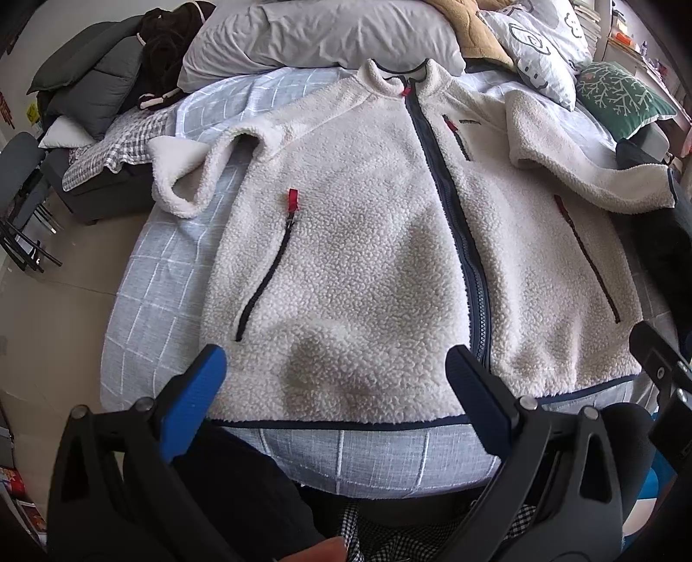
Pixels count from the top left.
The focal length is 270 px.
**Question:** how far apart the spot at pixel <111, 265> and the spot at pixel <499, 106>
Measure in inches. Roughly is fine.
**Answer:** 54 in

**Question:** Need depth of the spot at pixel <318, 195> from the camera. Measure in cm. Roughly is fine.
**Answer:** 30 cm

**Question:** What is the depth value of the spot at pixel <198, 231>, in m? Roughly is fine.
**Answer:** 0.32 m

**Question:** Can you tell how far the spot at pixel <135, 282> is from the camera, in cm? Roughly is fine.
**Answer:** 29 cm

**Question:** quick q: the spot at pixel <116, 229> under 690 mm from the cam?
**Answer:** nope

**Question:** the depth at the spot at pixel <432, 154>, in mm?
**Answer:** 322 mm

